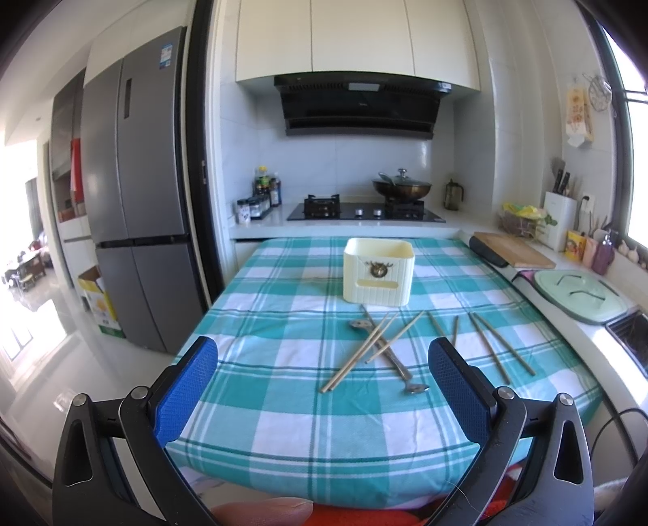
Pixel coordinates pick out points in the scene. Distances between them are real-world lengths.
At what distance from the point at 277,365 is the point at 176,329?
114.0cm

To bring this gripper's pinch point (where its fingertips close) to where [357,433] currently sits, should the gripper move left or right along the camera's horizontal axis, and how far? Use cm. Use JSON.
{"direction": "right", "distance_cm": 4.9}

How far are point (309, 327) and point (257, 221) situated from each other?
74.2 cm

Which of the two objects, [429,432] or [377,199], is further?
[377,199]

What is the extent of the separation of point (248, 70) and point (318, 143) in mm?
636

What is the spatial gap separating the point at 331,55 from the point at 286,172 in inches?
30.94

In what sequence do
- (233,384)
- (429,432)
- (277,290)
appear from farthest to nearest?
1. (277,290)
2. (233,384)
3. (429,432)

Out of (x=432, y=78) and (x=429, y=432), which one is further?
(x=432, y=78)

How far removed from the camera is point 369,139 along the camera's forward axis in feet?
4.51

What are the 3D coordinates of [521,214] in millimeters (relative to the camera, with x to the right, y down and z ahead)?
(895, -241, 839)

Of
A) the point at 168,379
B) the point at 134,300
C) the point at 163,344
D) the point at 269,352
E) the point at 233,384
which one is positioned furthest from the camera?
the point at 163,344

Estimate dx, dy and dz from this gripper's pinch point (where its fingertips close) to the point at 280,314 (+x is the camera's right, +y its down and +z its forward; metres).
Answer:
(-0.095, 0.072, 0.430)

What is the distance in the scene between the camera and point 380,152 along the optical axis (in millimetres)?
1402

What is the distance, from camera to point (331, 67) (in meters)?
0.90

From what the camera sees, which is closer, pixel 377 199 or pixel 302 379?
pixel 302 379

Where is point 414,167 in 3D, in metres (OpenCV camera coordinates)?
(0.585, -0.635, 1.420)

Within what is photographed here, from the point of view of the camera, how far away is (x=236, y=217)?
1120 mm

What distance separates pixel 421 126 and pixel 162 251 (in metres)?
1.57

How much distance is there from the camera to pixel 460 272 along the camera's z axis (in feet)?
2.36

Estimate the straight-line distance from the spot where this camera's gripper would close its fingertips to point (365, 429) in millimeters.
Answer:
253

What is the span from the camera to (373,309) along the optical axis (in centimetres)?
57.0

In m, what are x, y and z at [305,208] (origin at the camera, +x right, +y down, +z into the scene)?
(-0.079, -0.297, 1.229)

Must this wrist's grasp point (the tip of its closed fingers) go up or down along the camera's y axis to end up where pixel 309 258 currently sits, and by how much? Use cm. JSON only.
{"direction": "up", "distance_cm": 6.6}

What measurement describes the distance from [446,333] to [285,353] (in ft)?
1.09

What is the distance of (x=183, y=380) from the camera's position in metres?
0.08

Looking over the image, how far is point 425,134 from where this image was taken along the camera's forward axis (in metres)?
1.25

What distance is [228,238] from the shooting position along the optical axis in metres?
1.04
